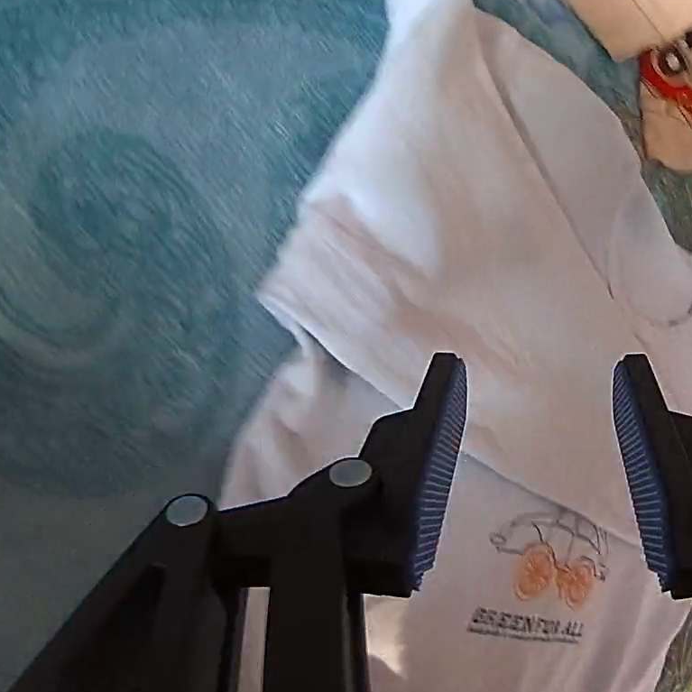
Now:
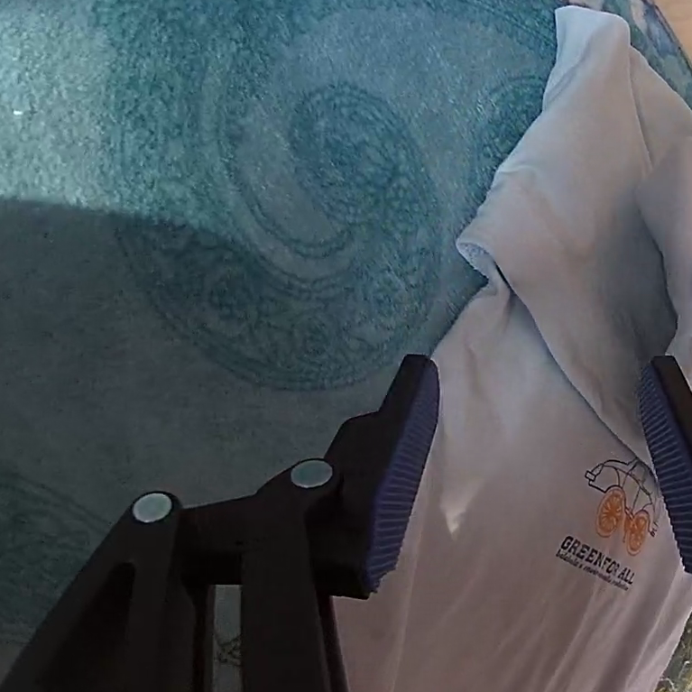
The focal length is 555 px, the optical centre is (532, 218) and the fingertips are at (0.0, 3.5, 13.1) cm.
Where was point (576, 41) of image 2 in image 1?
[404, 22]
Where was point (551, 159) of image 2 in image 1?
[375, 173]
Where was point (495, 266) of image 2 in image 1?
[300, 322]
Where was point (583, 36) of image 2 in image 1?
[411, 15]
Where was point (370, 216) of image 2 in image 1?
[137, 284]
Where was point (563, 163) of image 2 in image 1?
[392, 176]
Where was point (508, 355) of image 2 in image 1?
[348, 425]
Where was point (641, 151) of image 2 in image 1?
[512, 143]
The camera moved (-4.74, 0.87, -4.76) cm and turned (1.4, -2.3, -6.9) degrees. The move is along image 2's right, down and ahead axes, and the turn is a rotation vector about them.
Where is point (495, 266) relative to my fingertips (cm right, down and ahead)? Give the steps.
In image 1: (300, 322)
Lens distortion: noticeable, but triangulation still works here
Without the rotation = (300, 322) rotated by (-1.4, 2.3, 6.9) degrees = (313, 307)
Shift in x = 313 − 495 = -182 px
Pixels from centre = 313 − 532 = -219 px
Depth = (focal length × move right − pixels from centre × move ahead) / shift = (555 × (-4.74) − (-219) × (-4.76)) / (-182) = (-2630.7 − 1042.44) / (-182) = -3673.14 / (-182) = 20.2 cm
Right of the camera = (x − centre x) × depth / focal length = (495 − 532) × 20.2 / 555 = -1.3 cm
Down from the camera = (y − centre y) × depth / focal length = (266 − 218) × 20.2 / 555 = 1.7 cm
From the fingertips = (right, down, depth) − fingertips = (-1.3, 1.7, 20.2) − (0.0, 3.5, 13.1) = (-1.3, -1.8, 7.1) cm
If I closed now, would that point be between the fingertips? no
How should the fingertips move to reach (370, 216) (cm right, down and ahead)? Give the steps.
In image 1: (137, 284)
Lens distortion: too large to triangulate
Depth by eye ≈ 16.6 cm
Right of the camera ≈ -5.0 cm
Down from the camera ≈ -0.1 cm
From the fingertips = (right, down, depth) − fingertips = (-5.0, -0.1, 16.6) − (0.0, 3.5, 13.1) = (-5.0, -3.6, 3.5) cm
If I closed now, would that point be between the fingertips? no
